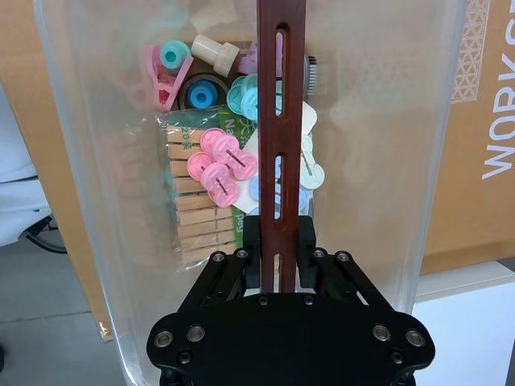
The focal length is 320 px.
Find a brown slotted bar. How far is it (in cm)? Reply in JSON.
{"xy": [281, 121], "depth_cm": 14.9}
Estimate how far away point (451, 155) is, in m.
0.36
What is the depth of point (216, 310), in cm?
11.8
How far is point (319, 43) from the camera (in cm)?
27.7
